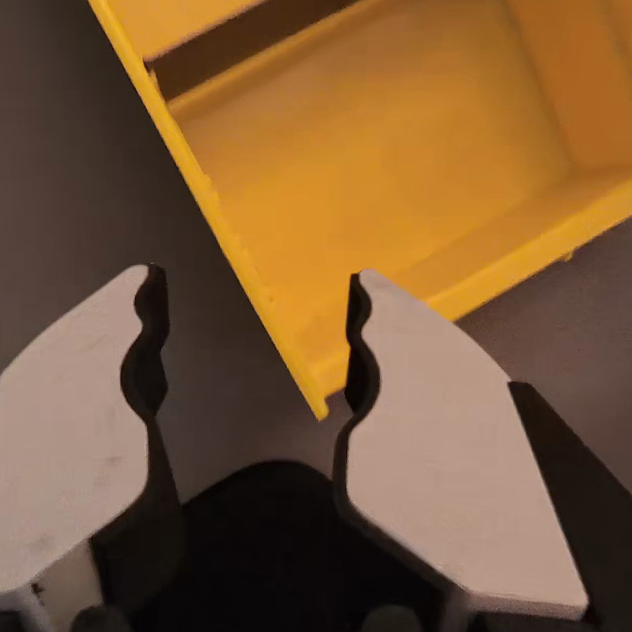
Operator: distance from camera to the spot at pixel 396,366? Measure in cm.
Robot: 10
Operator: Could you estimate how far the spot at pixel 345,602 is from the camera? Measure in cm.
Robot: 31
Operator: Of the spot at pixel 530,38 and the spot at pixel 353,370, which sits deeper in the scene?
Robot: spot at pixel 530,38
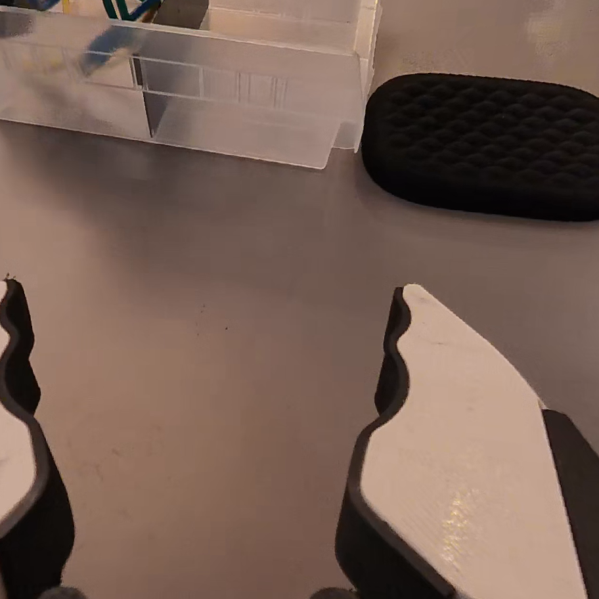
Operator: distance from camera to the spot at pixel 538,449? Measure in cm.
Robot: 9
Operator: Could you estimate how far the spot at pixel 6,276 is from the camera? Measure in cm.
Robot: 32
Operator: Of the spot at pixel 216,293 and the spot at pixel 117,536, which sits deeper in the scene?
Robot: spot at pixel 216,293
